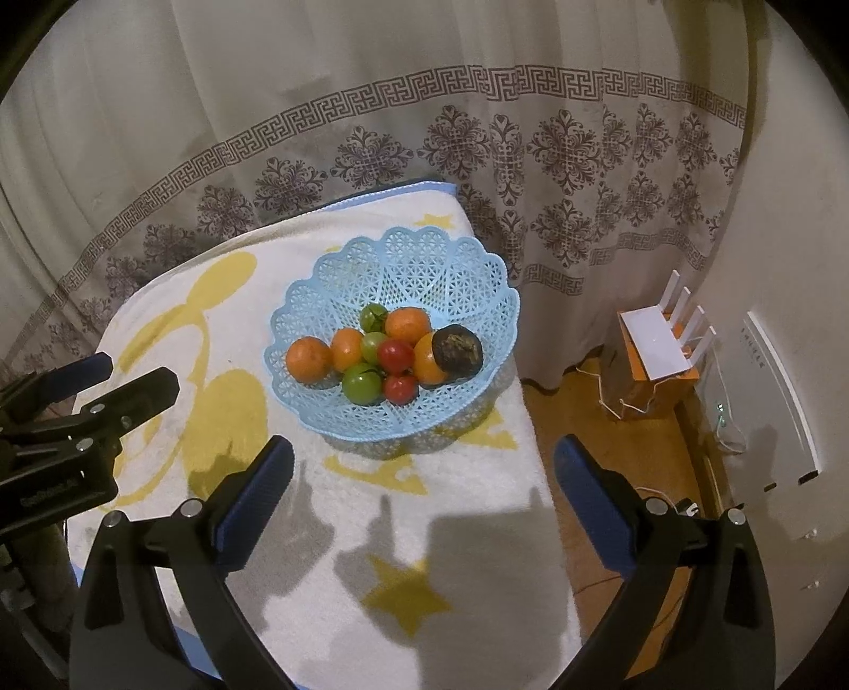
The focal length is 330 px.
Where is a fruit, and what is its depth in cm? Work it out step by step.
Position in the image: (382, 356)
Edges: (377, 354), (413, 359)
Size in the image = sqrt((413 - 377)**2 + (359 - 354)**2) = 36 px
True size ~ 2.8 cm
Distance = focal length * true size / size in the image = 330 * 2.8 / 36 = 25.7 cm
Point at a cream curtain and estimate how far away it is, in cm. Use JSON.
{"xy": [425, 133], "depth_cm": 44.7}
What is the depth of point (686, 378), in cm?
65.1
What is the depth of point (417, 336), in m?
0.271
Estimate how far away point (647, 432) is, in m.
0.816
